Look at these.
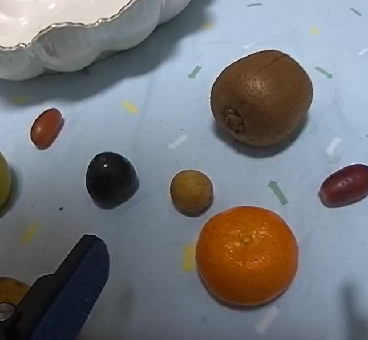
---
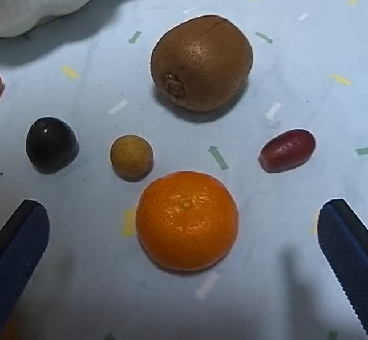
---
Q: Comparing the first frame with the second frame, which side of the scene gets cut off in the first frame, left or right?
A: Right.
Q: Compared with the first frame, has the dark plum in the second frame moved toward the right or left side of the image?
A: Left.
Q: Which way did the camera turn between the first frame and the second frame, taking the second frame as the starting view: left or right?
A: Left.
